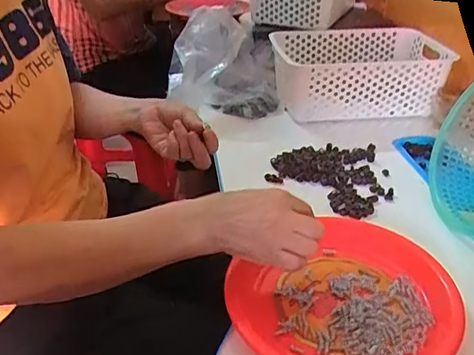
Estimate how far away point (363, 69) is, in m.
0.842
